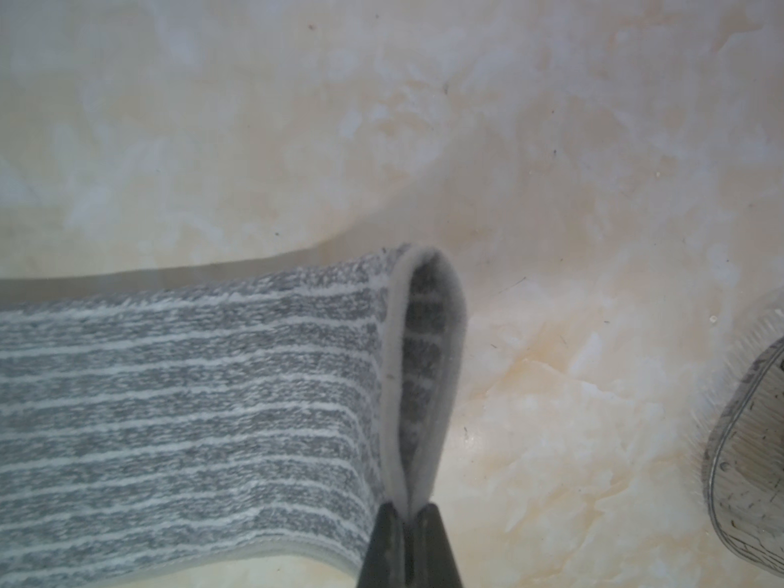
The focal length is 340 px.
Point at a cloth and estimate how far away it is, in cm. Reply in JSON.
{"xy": [171, 430], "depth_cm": 15.2}
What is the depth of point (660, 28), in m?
0.159
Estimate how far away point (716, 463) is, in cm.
20.1
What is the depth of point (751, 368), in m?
0.193
